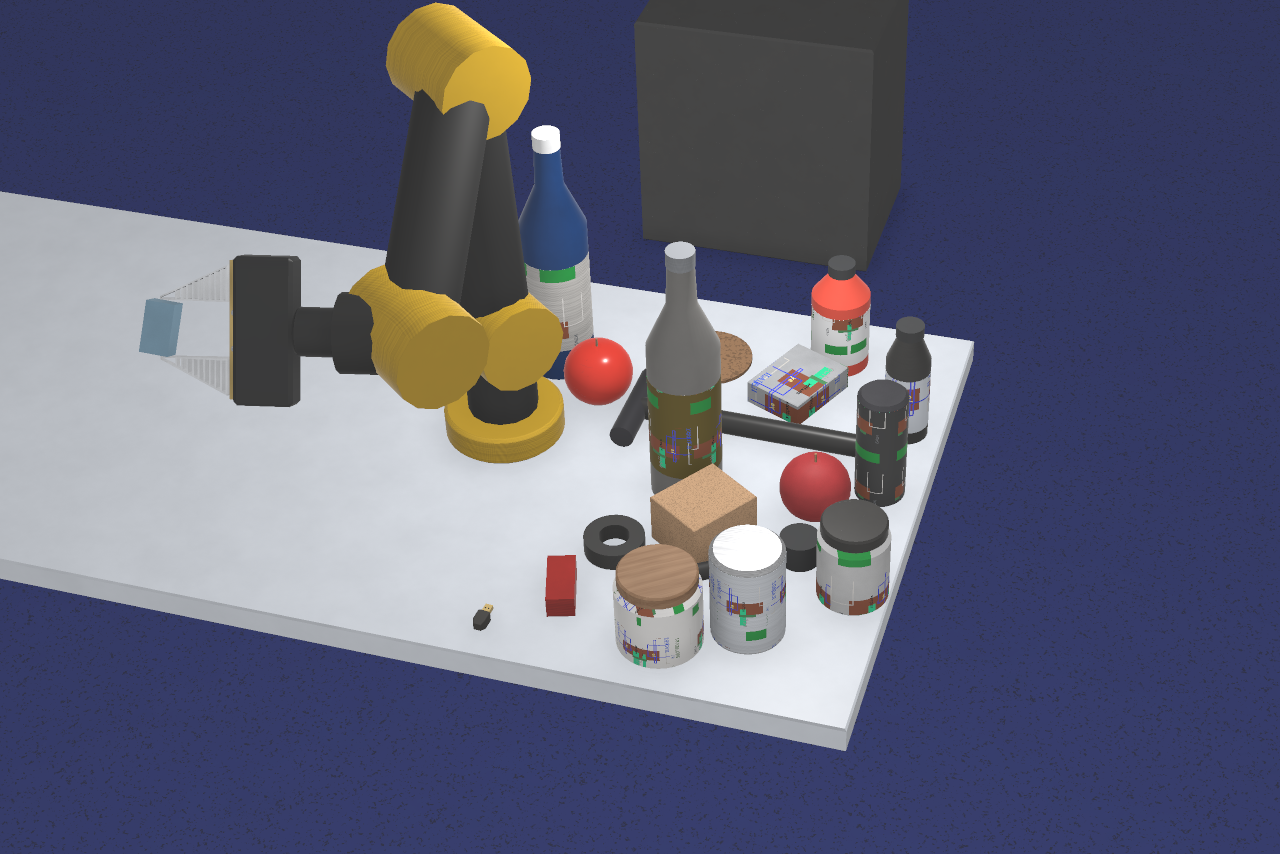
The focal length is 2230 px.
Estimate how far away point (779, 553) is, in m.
2.118
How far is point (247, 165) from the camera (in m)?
4.376
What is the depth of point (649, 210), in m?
4.079
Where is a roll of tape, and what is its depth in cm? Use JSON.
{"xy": [611, 531], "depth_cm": 230.1}
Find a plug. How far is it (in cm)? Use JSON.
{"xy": [482, 617], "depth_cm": 220.5}
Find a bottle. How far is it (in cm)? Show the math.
Position in the image: (841, 315)
Endpoints: (839, 362), (842, 255)
Size in the image = sqrt((842 - 839)^2 + (362 - 255)^2) = 107 px
Physical size: about 12.2 cm
Depth = focal length * physical size / size in the image = 2230 * 12.2 / 107 = 254.3 cm
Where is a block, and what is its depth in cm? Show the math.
Position in the image: (160, 327)
Endpoints: (157, 354), (164, 300)
Size in the image = sqrt((164 - 157)^2 + (354 - 300)^2) = 54 px
Physical size: about 5.1 cm
Depth = focal length * physical size / size in the image = 2230 * 5.1 / 54 = 210.6 cm
